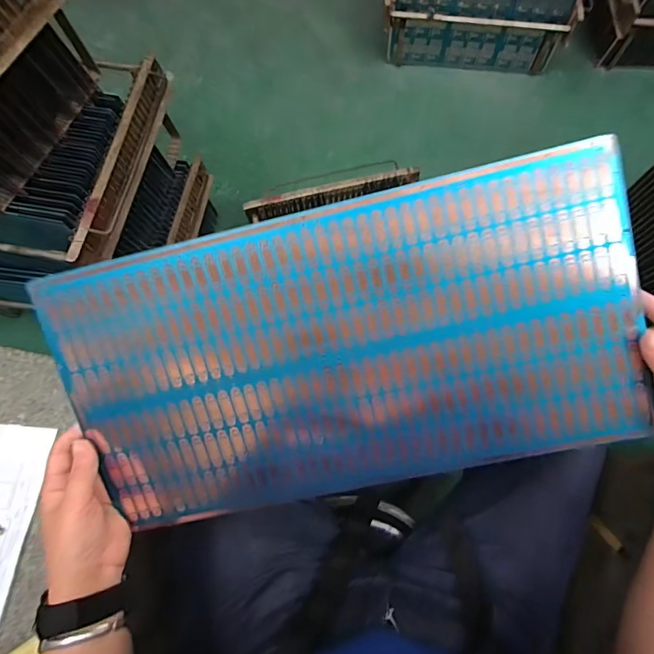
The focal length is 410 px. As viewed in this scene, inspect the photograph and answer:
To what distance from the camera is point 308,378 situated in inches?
14.34

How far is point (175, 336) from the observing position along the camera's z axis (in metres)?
0.37

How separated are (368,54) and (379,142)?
37.7cm

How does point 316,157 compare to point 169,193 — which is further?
point 316,157

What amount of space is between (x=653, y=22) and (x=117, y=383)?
5.296 feet

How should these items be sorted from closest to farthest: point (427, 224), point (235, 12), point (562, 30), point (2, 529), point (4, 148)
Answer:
1. point (427, 224)
2. point (2, 529)
3. point (4, 148)
4. point (562, 30)
5. point (235, 12)

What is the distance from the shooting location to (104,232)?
687mm

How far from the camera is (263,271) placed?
1.141 ft

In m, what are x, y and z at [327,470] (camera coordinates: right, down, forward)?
(0.003, 0.131, 0.381)

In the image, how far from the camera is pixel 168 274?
35.5 centimetres

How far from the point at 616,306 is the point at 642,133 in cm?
139.2

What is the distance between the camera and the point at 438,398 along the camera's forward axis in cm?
35.2

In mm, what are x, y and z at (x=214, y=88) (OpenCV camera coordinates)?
(-359, -774, 1319)

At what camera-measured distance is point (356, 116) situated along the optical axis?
127.1 cm

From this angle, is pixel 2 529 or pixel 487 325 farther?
pixel 2 529

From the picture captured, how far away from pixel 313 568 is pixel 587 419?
0.33m

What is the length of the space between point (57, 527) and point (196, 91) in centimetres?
132.9

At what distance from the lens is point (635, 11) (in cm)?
105.0

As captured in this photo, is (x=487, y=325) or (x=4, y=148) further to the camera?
(x=4, y=148)

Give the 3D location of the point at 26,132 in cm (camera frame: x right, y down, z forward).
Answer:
(-42.5, -27.9, 60.7)

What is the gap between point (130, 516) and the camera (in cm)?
41.1

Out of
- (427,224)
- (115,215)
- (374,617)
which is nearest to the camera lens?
(427,224)

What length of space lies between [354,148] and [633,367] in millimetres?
1097
